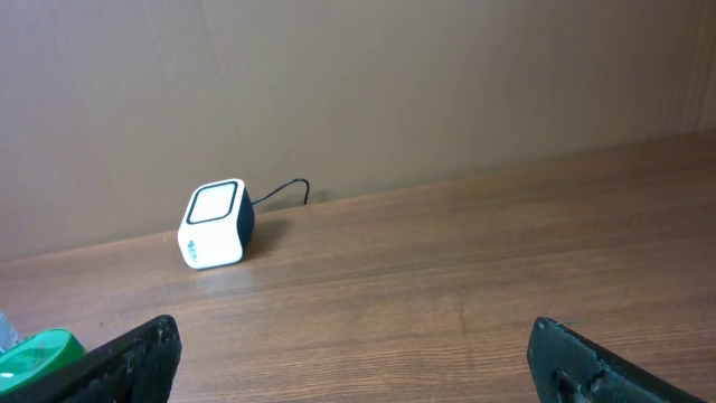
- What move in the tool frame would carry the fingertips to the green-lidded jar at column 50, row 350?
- 247 millimeters left, then 160 millimeters down, then 140 millimeters forward
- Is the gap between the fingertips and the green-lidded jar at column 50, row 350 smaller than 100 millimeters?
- no
